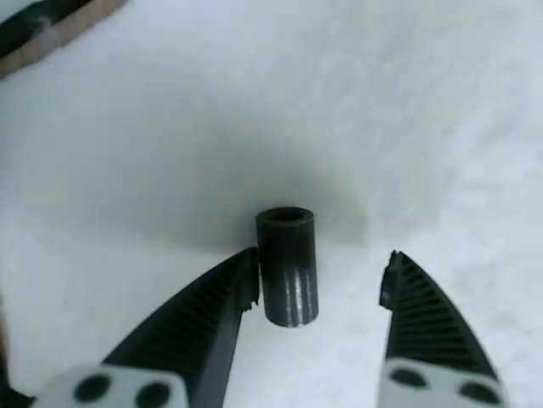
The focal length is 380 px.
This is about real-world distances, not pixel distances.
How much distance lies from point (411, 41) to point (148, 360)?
116mm

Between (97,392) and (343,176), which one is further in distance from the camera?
(343,176)

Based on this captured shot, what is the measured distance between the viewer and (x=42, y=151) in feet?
0.386

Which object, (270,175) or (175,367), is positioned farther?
(270,175)

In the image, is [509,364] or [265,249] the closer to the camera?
[265,249]

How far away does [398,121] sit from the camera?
0.126 meters

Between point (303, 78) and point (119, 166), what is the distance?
6.5 cm

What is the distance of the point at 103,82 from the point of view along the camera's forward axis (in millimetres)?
116

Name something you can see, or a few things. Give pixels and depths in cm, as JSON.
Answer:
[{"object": "black ribbed sleeve", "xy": [288, 266], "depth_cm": 12.2}]

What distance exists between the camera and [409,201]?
13.6 centimetres

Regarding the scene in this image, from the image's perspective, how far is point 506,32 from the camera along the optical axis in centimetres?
12.3

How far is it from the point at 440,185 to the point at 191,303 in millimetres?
93

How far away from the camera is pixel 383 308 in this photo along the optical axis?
0.486ft

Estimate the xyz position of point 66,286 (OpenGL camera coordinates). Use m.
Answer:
(-0.073, -0.028, -0.132)

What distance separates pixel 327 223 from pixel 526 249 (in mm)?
78

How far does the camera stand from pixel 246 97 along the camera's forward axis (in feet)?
0.391

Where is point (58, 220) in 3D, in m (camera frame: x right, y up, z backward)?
(-0.072, -0.005, -0.126)

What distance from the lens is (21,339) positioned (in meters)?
0.133
